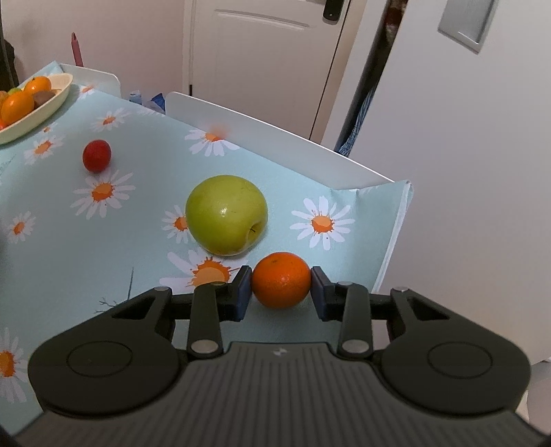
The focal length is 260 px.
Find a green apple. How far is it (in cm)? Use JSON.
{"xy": [226, 210], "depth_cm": 15.3}
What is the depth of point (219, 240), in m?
0.156
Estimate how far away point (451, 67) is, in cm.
17.4
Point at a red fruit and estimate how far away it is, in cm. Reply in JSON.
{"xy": [96, 155], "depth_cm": 19.8}
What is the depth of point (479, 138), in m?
0.201
